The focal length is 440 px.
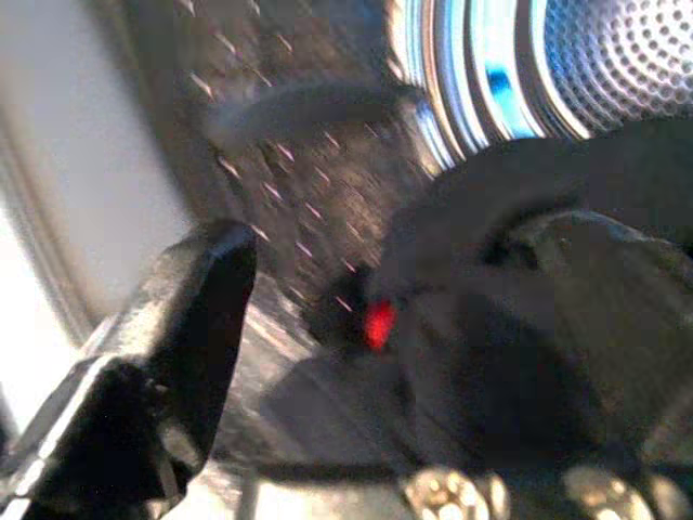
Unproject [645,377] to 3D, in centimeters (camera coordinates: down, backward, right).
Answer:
(1.9, -6.7, 4.5)

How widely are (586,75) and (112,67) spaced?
1.663 feet

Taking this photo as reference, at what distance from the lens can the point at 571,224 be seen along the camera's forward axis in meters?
0.09

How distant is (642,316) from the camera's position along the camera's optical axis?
0.227ft

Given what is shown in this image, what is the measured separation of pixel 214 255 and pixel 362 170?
40.9cm

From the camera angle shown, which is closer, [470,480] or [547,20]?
[470,480]

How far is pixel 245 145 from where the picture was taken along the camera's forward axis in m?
0.33

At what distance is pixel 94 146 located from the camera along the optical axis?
223 millimetres

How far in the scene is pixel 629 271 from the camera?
0.07m

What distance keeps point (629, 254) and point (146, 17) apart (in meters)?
0.28

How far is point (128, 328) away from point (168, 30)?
0.28 m

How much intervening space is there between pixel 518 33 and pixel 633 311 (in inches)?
21.50

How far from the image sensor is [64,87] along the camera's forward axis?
21.0 cm

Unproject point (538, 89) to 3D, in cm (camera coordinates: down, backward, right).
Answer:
(-20.0, -52.9, 22.9)

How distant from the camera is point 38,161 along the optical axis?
0.660ft

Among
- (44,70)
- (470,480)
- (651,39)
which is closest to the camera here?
(470,480)

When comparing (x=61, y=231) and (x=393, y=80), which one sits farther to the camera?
(x=393, y=80)

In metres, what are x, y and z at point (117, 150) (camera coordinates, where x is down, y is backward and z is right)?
(-0.056, -0.233, -0.125)

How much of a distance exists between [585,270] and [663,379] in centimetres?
2.7

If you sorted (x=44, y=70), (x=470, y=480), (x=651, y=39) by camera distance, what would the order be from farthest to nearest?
(x=651, y=39)
(x=44, y=70)
(x=470, y=480)

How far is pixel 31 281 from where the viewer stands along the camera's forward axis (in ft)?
0.63

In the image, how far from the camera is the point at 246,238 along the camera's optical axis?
0.09 m

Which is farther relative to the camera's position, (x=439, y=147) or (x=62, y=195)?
(x=439, y=147)
